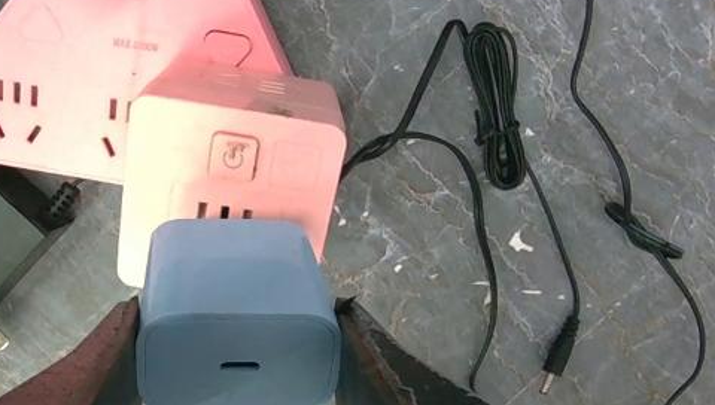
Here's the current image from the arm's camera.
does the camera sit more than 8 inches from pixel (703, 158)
yes
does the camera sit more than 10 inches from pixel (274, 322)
no
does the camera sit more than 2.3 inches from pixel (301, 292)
yes
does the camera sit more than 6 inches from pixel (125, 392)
no
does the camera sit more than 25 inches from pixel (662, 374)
no
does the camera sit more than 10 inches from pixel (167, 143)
no
